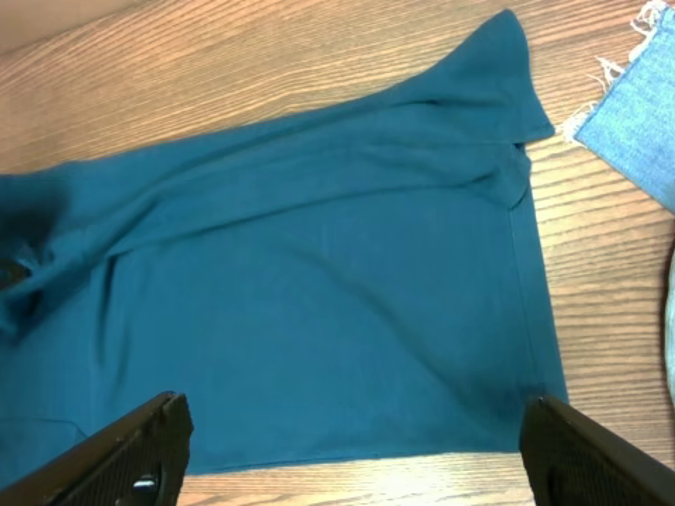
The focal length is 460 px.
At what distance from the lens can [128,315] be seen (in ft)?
1.662

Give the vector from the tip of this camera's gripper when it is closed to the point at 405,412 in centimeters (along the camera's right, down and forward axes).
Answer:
(5.8, 10.8, 31.0)

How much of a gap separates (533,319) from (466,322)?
0.181 feet

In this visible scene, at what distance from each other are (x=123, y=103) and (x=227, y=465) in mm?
408

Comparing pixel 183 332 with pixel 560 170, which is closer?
pixel 560 170

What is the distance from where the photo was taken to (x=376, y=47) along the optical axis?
427 millimetres

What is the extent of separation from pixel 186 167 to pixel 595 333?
414 millimetres

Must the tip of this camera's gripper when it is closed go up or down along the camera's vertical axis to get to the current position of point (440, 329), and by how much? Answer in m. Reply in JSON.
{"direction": "down", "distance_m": 0.033}

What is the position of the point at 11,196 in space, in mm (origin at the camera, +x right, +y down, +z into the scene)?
(-383, -67, 548)

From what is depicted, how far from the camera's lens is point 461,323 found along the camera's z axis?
39.3 cm

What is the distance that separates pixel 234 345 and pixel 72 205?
0.244m

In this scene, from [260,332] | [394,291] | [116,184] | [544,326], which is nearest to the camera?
[544,326]

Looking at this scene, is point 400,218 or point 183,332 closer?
point 400,218

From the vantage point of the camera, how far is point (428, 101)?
390mm

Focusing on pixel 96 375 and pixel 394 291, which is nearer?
pixel 394 291

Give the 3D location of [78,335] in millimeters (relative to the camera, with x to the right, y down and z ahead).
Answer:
(-292, 93, 523)

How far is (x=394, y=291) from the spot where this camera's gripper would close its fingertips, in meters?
0.322

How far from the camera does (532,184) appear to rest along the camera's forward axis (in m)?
0.378

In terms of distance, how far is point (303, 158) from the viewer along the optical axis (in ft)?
1.438

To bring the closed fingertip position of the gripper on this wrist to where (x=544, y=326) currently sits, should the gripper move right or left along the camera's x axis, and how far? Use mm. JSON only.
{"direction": "right", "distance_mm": 169}

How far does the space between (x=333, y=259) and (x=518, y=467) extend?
0.785 feet

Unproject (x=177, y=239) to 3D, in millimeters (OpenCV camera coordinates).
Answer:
(-168, -14, 490)

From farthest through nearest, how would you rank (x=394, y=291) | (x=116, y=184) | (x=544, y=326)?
(x=116, y=184) > (x=394, y=291) > (x=544, y=326)

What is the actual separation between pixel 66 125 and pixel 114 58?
9.9 cm

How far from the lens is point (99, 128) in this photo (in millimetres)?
530

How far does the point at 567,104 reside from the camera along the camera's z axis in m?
0.371

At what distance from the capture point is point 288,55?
456 millimetres
